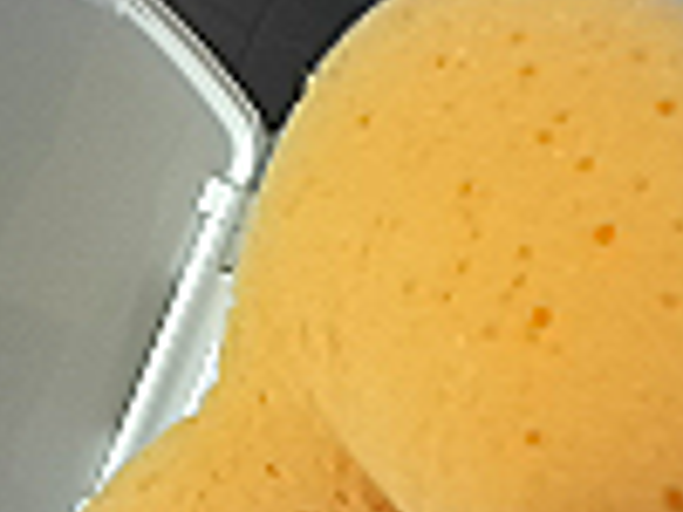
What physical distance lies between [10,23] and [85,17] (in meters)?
0.029

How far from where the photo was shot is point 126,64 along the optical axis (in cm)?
28.2

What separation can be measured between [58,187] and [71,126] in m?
0.029

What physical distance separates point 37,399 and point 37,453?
0.031 meters

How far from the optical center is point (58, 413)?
0.316 m

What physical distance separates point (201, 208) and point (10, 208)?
8.5cm

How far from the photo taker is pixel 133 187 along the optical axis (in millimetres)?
300

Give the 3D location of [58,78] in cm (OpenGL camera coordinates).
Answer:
(-12.4, 7.8, -27.3)

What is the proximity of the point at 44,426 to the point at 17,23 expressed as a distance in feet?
0.637

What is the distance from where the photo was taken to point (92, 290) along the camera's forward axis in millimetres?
306

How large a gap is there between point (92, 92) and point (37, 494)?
0.692 feet

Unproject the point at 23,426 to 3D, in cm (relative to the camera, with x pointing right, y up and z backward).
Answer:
(-16.2, -8.8, -31.2)

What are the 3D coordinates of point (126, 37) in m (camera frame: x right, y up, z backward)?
(-0.096, 0.098, -0.278)

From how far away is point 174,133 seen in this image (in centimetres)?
30.0

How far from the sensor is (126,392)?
32.6cm

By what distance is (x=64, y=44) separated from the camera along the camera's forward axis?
0.885 ft

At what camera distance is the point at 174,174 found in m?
0.307

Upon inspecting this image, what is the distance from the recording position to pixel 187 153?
1.004 ft
